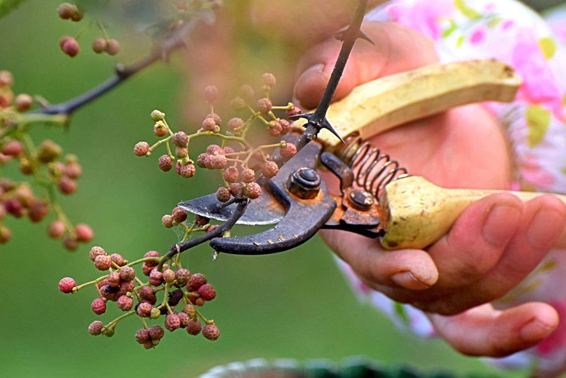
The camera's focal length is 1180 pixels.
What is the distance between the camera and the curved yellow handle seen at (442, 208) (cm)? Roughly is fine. about 48 cm
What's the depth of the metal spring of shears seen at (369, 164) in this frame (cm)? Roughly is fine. about 51 cm
